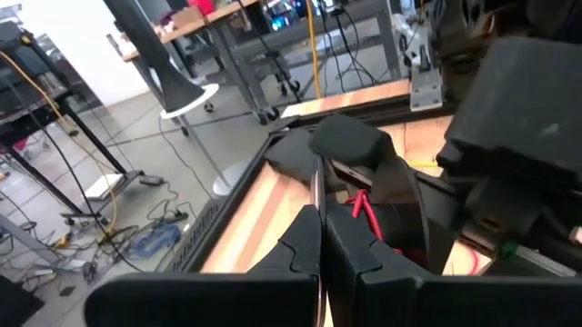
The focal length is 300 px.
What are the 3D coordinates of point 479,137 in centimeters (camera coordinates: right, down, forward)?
(6.6, -1.0, 10.3)

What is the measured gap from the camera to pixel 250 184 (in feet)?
1.79

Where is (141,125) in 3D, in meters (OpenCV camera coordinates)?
(-2.160, -0.577, 4.164)

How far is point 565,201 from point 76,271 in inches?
98.98

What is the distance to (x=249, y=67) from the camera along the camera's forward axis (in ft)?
8.08

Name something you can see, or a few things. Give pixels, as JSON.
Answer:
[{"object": "thin red cord", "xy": [362, 203]}]

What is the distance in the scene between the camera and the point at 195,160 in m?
2.64

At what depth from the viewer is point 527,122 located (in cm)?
9.1

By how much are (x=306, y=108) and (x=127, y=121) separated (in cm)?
481.5

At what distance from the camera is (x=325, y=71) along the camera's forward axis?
3.06m

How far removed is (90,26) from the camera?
4.90 m

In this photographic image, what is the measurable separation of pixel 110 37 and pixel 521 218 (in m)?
6.19

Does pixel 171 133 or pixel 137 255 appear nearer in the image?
pixel 137 255

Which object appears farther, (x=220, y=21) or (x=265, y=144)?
(x=220, y=21)

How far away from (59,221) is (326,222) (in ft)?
10.98

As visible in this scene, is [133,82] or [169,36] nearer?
[169,36]

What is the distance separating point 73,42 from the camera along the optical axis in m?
4.86

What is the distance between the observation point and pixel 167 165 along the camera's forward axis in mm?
2790
